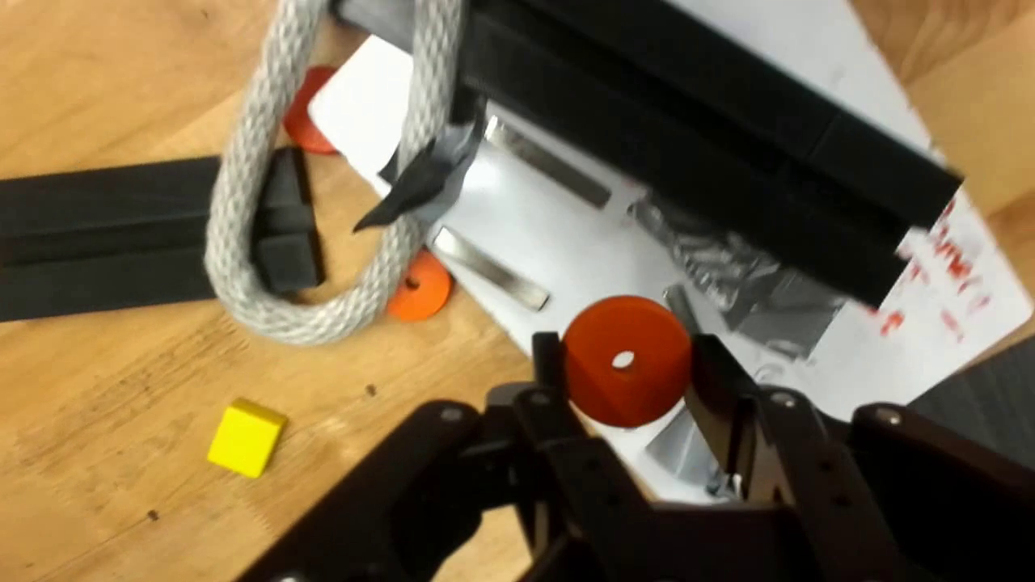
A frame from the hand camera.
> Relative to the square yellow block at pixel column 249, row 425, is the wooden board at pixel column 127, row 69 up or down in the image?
up
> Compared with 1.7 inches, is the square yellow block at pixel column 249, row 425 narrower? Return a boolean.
true
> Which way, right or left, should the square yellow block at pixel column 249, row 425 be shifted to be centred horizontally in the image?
right
